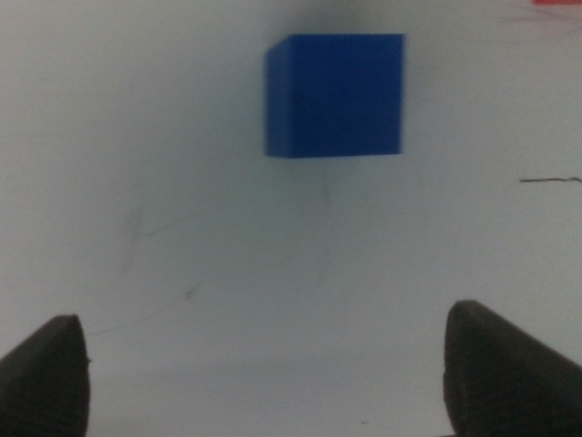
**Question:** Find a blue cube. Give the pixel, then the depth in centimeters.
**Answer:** 338,95, 23.8 centimetres

